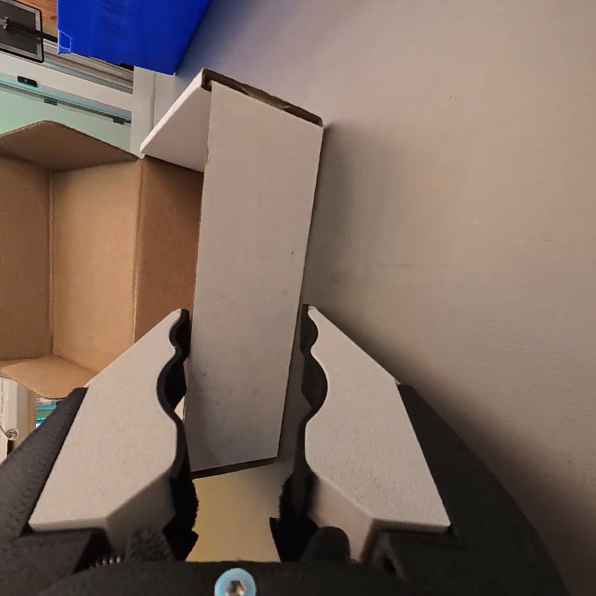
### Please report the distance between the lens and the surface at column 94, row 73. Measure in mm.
3957 mm

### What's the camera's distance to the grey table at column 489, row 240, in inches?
4.0 in

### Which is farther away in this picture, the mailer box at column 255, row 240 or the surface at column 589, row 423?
the mailer box at column 255, row 240

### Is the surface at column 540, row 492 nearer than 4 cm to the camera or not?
no

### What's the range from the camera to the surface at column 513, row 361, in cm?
9.2 cm

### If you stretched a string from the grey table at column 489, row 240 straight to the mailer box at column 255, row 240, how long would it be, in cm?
7.9 cm

